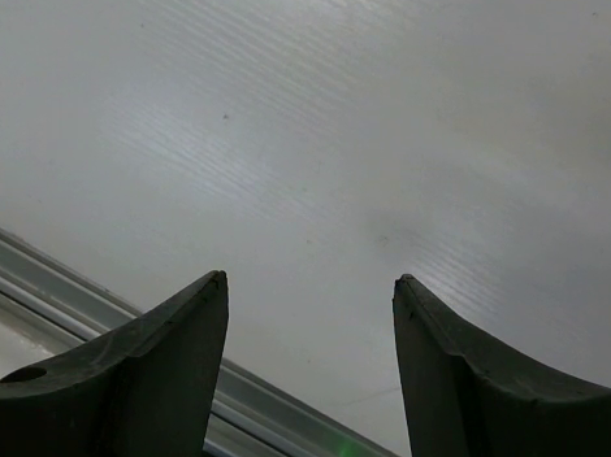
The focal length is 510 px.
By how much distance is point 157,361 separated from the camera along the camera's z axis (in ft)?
0.301

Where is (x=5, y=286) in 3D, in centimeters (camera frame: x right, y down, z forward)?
(-19.8, 3.8, 34.5)

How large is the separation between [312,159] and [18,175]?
182 mm

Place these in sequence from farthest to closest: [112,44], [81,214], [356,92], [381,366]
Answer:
1. [81,214]
2. [381,366]
3. [112,44]
4. [356,92]

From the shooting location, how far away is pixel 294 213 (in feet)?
0.869

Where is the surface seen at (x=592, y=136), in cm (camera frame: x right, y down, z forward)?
(12.3, -3.9, 21.2)

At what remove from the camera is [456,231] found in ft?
0.801

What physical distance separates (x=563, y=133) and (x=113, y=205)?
0.778 feet

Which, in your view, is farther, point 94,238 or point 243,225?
point 94,238

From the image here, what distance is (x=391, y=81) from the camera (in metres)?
0.228

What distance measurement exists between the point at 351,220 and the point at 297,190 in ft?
0.103

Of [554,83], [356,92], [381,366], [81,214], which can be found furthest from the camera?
[81,214]

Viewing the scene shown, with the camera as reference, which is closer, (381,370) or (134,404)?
(134,404)

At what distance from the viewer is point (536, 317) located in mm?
248

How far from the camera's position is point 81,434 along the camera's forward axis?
65mm

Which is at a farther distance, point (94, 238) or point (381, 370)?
point (94, 238)

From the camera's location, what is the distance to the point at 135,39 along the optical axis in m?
0.256

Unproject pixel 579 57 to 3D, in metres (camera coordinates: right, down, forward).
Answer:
(0.113, -0.071, 0.203)

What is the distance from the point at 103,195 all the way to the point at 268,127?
110 mm

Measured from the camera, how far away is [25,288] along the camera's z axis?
0.341 meters

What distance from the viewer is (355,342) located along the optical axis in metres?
0.283

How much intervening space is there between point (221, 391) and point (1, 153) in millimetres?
196

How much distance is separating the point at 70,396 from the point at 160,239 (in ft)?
0.780
